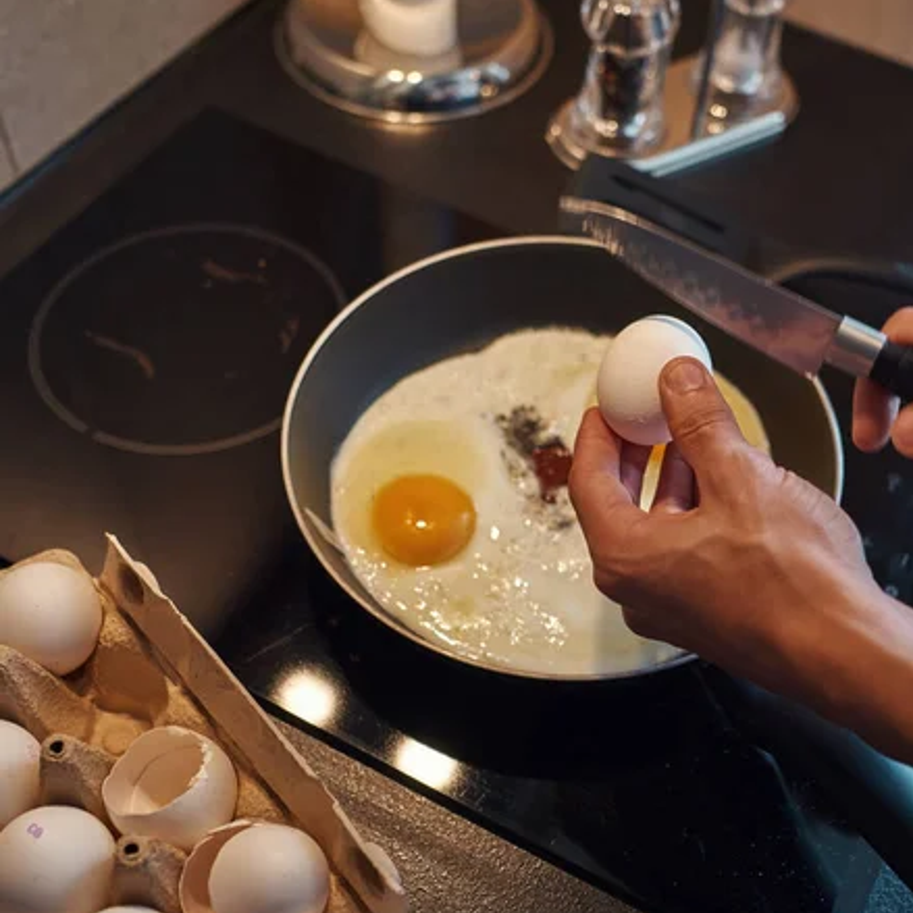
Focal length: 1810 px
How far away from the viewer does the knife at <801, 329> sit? Around 73.1 centimeters
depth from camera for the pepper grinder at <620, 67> Around 90.4 centimeters
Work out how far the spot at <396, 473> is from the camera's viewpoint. Around 80.2 centimeters
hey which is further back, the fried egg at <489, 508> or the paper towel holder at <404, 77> The paper towel holder
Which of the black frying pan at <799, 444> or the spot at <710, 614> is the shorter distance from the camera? The spot at <710, 614>
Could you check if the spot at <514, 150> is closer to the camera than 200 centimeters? Yes
